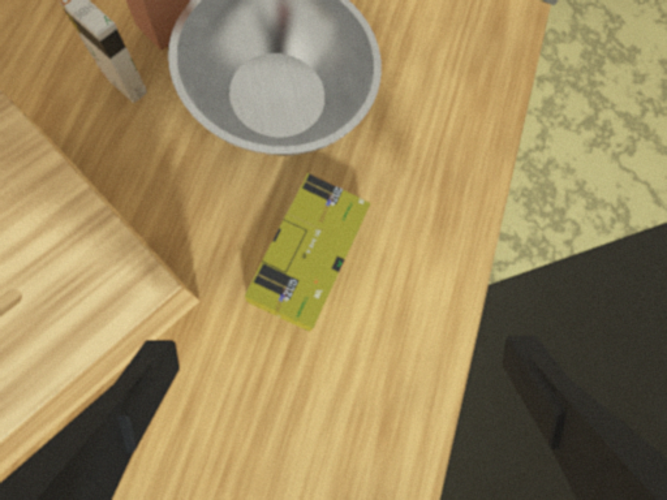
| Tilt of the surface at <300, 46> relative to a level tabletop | 46° |
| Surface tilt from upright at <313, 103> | 90° |
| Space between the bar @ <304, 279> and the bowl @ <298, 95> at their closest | 0.9 centimetres |
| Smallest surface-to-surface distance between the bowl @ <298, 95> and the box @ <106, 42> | 1.8 centimetres |
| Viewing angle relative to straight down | 16° |
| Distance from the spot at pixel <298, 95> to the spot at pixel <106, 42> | 9.7 centimetres |
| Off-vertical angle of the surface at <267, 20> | 39° |
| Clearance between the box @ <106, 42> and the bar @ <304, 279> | 10.0 centimetres |
